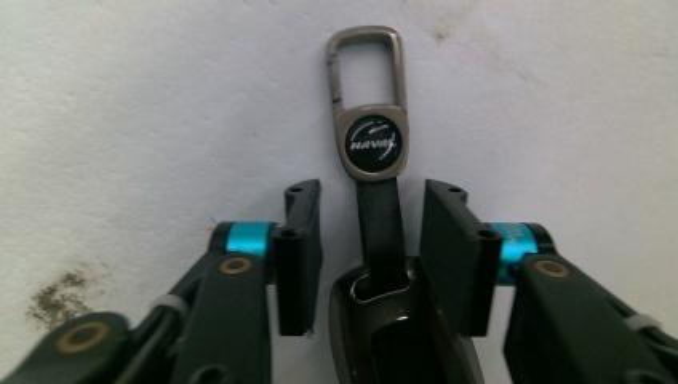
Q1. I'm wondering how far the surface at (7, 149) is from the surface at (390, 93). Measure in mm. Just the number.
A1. 117

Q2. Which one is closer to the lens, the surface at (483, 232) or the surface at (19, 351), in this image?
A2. surface at (483, 232)

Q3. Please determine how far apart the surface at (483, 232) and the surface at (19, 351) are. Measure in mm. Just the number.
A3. 147

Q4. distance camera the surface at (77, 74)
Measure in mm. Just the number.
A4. 101

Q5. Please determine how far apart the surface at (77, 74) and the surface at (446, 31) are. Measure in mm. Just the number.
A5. 109

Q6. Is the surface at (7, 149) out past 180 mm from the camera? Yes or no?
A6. No

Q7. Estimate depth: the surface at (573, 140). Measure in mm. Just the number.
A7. 106

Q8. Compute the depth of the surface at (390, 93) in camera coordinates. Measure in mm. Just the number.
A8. 103

